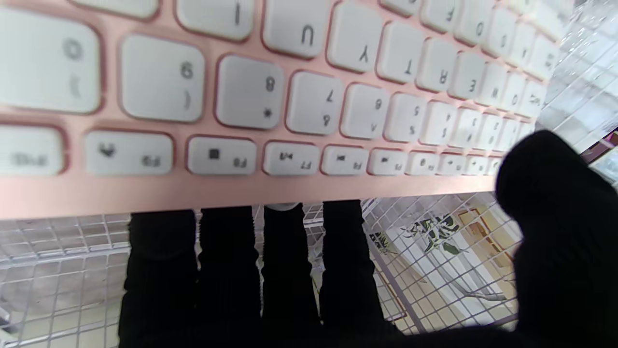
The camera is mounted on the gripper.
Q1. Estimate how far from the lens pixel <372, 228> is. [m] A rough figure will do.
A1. 0.43 meters.

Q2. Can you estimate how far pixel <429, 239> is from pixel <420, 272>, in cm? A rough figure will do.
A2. 9 centimeters.

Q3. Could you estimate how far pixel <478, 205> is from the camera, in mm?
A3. 599 millimeters.

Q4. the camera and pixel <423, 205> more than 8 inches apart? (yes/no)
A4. Yes.

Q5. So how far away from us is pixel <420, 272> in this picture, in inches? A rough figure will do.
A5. 20 inches.

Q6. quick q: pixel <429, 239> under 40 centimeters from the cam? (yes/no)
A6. No.

